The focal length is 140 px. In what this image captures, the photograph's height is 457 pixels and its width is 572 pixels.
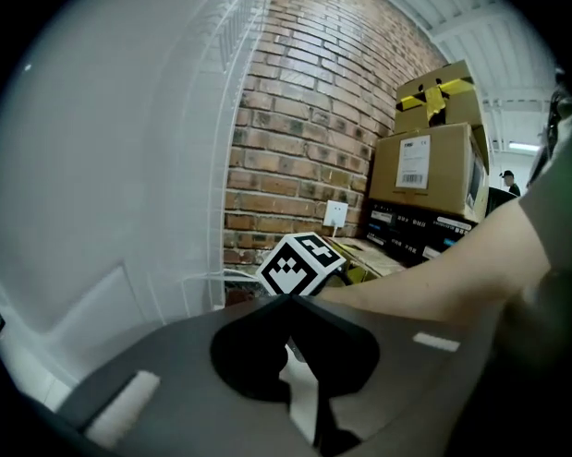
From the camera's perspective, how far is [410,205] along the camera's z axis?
31.3 centimetres

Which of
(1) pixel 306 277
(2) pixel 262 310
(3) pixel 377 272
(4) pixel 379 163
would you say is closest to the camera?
(2) pixel 262 310

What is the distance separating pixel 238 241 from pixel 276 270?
12.19 inches

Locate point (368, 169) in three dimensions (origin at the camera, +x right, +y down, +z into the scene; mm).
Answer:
(313, -226, 463)

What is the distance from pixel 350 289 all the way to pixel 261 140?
16.38 inches

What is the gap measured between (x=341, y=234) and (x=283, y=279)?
422 millimetres

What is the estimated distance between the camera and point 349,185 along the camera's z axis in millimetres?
465

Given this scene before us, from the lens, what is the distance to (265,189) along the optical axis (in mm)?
406

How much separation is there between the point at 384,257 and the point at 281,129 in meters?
0.483

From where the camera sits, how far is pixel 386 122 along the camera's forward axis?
42.1 centimetres

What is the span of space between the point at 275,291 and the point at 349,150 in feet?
1.640

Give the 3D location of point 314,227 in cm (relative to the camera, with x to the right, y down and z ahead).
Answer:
(9.9, -0.3, 47.7)

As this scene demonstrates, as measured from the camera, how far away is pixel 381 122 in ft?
1.365

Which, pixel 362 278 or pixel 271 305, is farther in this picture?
pixel 362 278

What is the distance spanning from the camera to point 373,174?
44.0 centimetres

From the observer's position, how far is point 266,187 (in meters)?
0.405

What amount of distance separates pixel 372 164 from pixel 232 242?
1.921 feet

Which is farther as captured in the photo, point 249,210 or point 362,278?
point 249,210

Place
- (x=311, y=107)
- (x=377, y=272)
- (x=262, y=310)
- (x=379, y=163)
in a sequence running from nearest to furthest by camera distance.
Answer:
(x=262, y=310)
(x=377, y=272)
(x=311, y=107)
(x=379, y=163)

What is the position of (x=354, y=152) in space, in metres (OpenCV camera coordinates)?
(0.243, -0.271, 0.432)

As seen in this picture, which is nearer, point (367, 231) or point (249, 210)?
point (249, 210)

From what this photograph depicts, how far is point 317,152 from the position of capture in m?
0.406

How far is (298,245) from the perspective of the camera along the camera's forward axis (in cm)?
15.4
